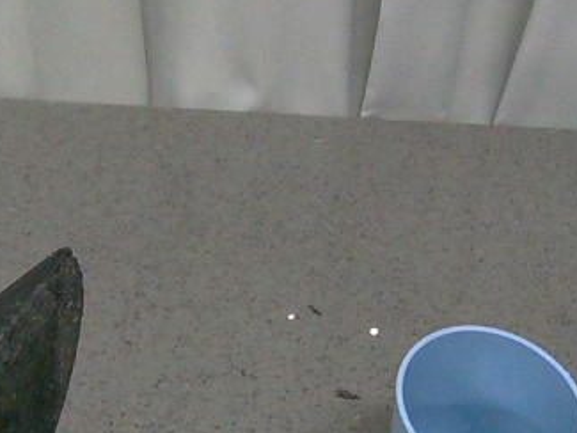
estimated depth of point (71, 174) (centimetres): 56.9
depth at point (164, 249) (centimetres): 50.5
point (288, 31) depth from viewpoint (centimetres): 60.5
